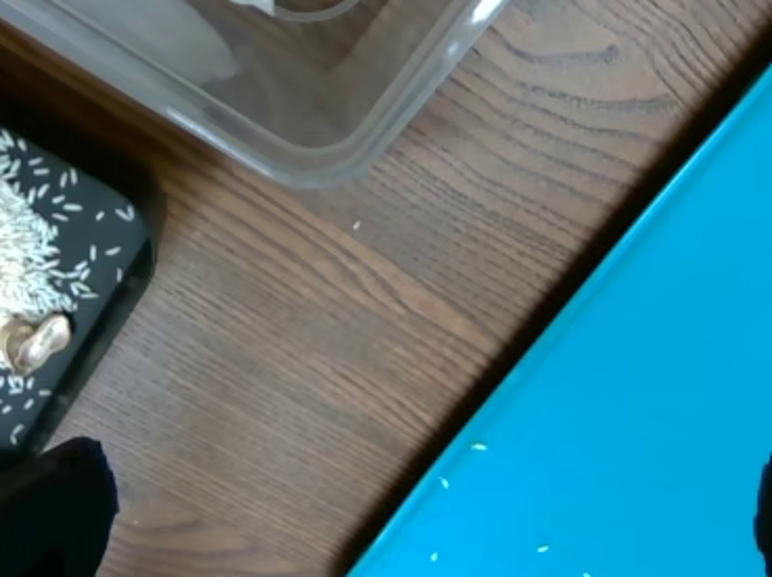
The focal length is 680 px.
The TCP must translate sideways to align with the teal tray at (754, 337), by 14.3 cm to the right.
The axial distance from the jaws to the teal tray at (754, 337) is 18.4 cm.
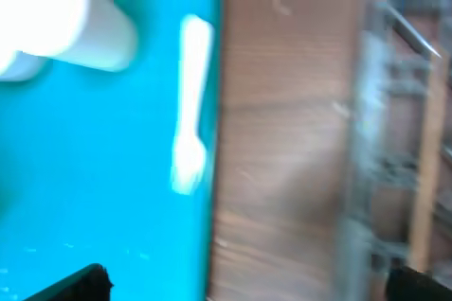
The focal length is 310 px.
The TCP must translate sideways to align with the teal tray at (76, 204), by 18.6 cm to the left.
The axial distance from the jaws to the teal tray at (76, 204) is 21.1 cm.
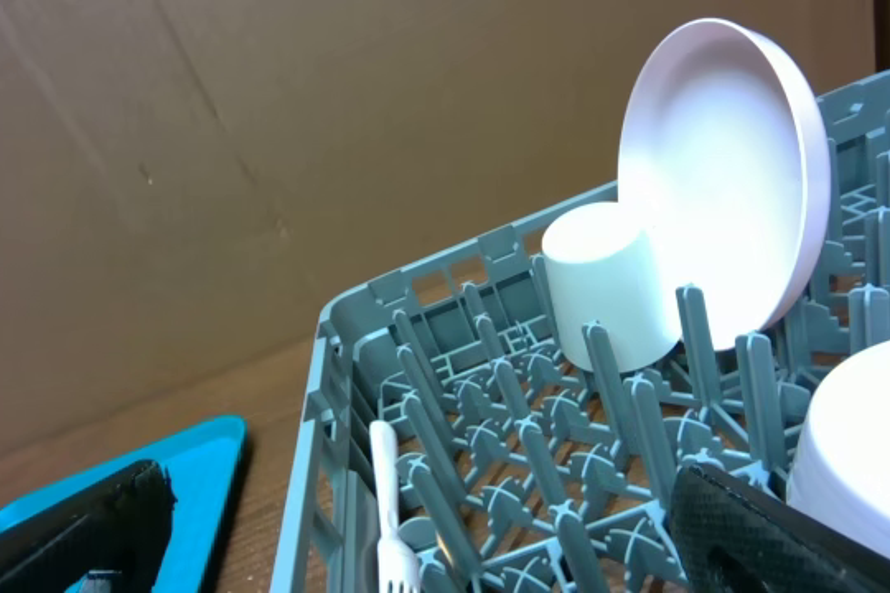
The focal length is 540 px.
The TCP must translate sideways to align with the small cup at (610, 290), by 10.3 cm to the right.
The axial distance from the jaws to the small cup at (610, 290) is 19.8 cm.
